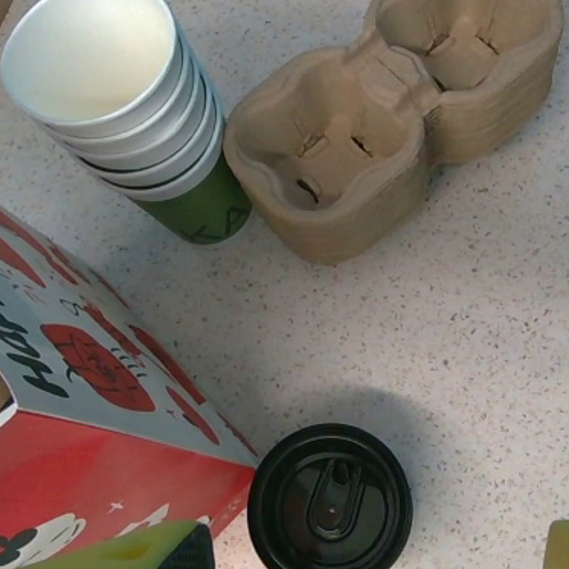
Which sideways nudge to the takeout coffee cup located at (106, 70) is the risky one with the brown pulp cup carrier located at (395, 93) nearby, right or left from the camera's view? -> right
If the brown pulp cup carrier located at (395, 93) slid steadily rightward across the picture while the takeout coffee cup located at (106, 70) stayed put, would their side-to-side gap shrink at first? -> no
